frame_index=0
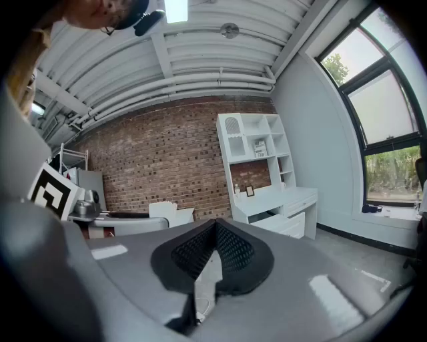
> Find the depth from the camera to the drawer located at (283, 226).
roughly 0.55 metres
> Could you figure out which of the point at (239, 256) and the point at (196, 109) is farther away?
the point at (196, 109)
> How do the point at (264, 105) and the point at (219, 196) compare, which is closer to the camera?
the point at (219, 196)
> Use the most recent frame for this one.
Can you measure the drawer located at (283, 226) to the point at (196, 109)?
roughly 1.83 metres
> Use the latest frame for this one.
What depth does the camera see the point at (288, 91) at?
roughly 1.19 metres
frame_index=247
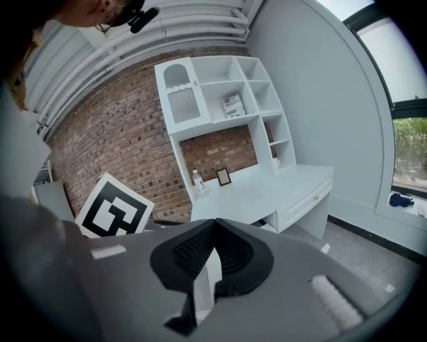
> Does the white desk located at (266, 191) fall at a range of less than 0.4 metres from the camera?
no
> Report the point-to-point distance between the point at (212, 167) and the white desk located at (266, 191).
roughly 0.56 metres
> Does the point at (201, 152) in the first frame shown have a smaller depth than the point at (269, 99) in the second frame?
no
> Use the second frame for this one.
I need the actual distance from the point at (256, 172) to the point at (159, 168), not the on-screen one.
roughly 0.95 metres
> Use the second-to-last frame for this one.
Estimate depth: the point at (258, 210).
roughly 0.84 metres
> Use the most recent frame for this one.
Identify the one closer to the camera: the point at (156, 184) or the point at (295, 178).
the point at (295, 178)
